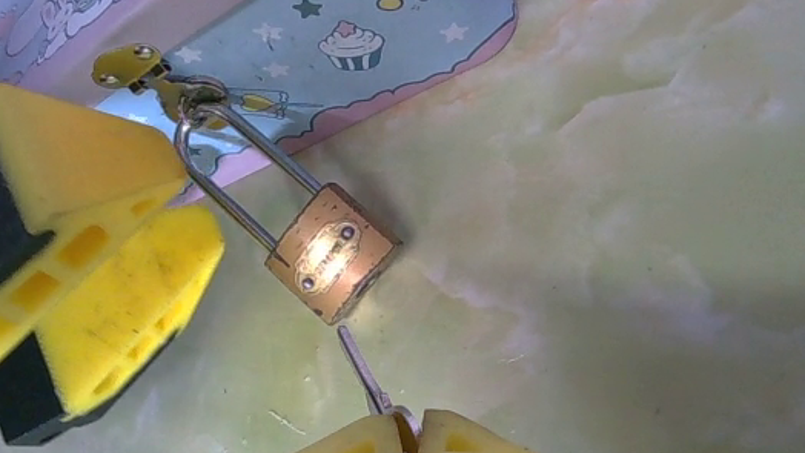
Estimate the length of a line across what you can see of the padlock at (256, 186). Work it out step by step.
True span ≈ 6.7 cm
Edge pixels: (181, 120), (369, 286)
Apparent span = √((369 − 181)² + (286 − 120)²) = 251 px
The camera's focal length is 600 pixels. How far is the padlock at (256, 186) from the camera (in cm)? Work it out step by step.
Distance = focal length × true span ÷ apparent span = 600 × 6.7 ÷ 251 = 16.0 cm
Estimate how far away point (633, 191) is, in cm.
13.1
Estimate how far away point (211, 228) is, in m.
0.177
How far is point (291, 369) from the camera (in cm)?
17.7
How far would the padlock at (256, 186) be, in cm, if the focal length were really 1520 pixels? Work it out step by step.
Distance = focal length × true span ÷ apparent span = 1520 × 6.7 ÷ 251 = 40.6 cm
